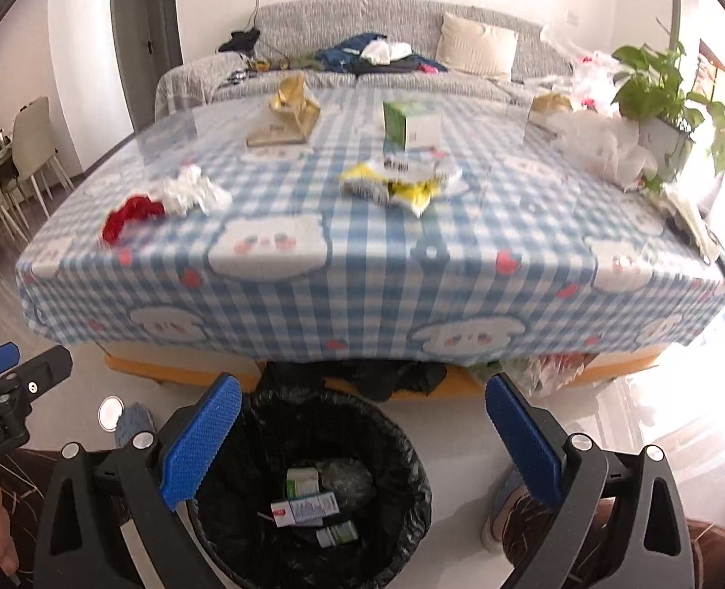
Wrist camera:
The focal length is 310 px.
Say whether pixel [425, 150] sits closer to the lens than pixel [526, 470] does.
No
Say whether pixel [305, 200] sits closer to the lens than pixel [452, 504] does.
Yes
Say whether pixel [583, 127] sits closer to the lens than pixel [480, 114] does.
Yes
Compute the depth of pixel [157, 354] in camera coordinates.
It's roughly 17.2 inches from the lens.
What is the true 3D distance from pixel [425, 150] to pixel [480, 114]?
Straight line: 10.9 inches.
